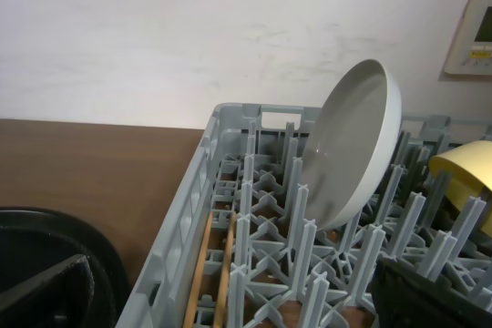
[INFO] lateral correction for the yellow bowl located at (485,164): right
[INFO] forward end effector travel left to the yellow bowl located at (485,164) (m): 0.19
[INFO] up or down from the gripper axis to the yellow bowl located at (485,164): down
